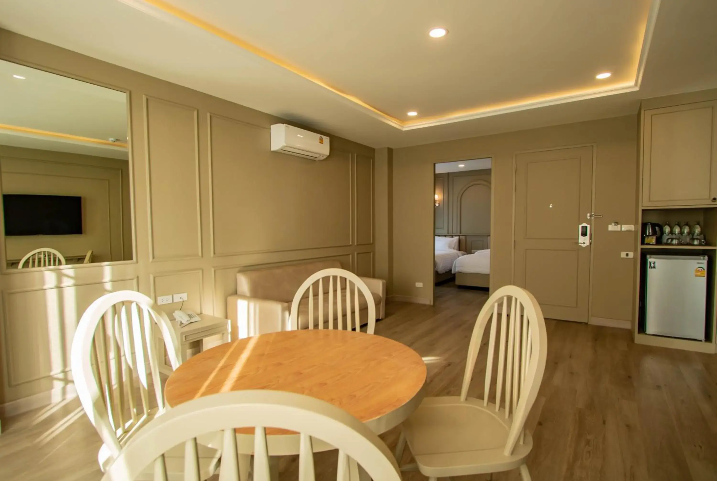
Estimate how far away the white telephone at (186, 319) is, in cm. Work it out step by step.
Edges: (174, 318), (200, 318)
Real span across the line of sight ≈ 21.1 cm
Span in pixels = 200 − 174 = 26 px
Focal length ≈ 360 px
Depth = focal length × real span ÷ span in pixels = 360 × 21.1 ÷ 26 = 292.2 cm
